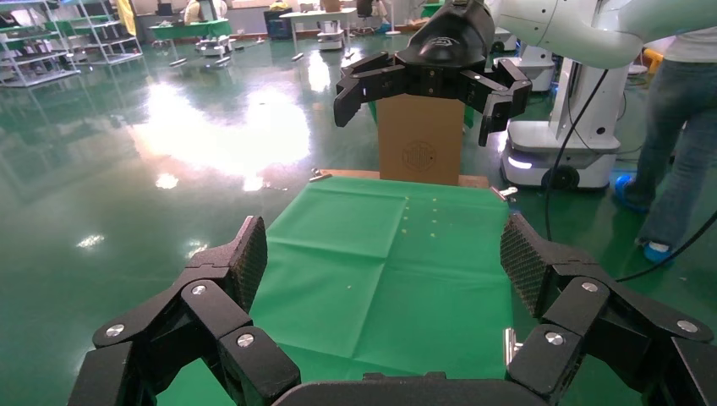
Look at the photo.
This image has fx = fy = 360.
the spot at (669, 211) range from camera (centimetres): 146.4
